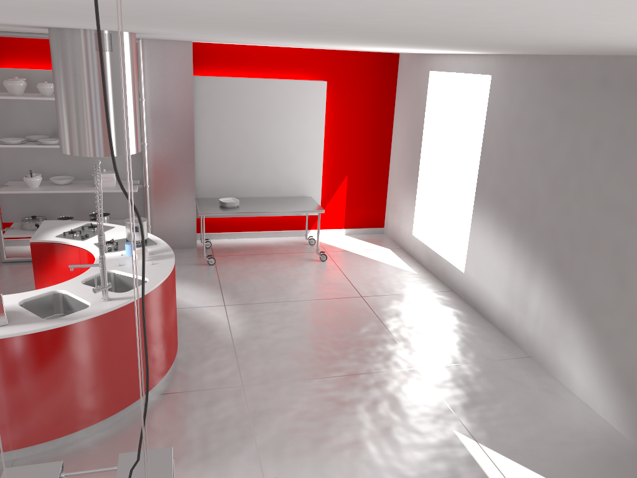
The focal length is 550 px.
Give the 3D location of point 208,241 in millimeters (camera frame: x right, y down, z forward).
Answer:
(-1462, 37, 7344)

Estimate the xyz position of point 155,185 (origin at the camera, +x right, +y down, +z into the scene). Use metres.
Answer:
(-2.05, -0.68, 6.96)

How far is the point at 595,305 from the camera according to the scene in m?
4.21

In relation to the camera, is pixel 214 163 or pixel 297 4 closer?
pixel 297 4

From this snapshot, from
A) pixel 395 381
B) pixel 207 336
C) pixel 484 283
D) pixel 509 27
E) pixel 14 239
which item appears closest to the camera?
pixel 509 27

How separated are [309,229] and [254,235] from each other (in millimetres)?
816

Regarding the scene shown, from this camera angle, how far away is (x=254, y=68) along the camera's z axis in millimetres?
7175

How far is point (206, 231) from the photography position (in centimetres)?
769

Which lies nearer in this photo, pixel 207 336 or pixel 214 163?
pixel 207 336

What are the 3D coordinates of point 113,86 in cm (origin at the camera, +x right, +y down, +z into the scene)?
(-159, -118, 428)

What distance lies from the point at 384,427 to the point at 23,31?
5347mm

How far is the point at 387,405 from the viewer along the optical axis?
419 centimetres

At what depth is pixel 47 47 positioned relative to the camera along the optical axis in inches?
256

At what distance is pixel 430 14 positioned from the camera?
4.79ft

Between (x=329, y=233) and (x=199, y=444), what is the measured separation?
15.7 feet

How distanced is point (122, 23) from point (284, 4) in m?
0.76

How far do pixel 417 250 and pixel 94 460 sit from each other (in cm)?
482

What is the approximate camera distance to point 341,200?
8.06m

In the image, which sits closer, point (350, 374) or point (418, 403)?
point (418, 403)

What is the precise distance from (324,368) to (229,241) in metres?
3.49

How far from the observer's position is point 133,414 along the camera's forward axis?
3944 millimetres

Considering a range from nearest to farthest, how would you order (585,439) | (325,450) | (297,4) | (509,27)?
(297,4) → (509,27) → (325,450) → (585,439)

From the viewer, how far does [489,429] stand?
13.0 ft
